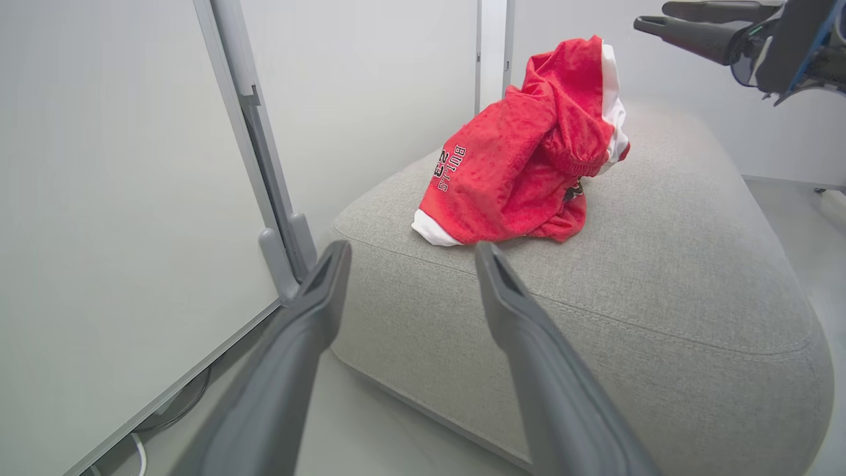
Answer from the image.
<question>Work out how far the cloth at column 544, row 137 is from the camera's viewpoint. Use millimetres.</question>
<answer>about 316 mm</answer>
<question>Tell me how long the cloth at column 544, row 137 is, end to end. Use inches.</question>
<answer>about 9 in</answer>
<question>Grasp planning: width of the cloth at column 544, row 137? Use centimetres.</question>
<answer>about 16 cm</answer>
